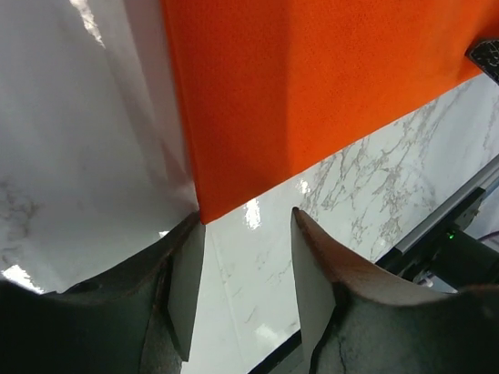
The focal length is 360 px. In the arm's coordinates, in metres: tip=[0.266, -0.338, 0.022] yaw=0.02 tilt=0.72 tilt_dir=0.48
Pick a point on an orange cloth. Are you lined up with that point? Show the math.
Orange cloth: pixel (301, 55)
Spot straight below the gripper: (234, 210)
Error right in the picture ≈ 0.030 m
Error up in the picture ≈ 0.062 m
Picture right, in the arm's axes = (cos(yaw), sin(yaw)) = (cos(0.02), sin(0.02)) = (1.000, 0.020)
Picture up, in the arm's axes = (-sin(yaw), cos(yaw)) = (-0.020, 1.000)
Move = error right × picture right + error up × picture up = 0.030 × (1.000, 0.020) + 0.062 × (-0.020, 1.000) = (0.029, 0.063) m
Target = tip + move = (0.266, -0.338) + (0.029, 0.063) = (0.295, -0.275) m
Length of the move = √(0.029² + 0.063²) = 0.069 m
Lined up (within 0.02 m)? 0.069 ≥ 0.02, so no
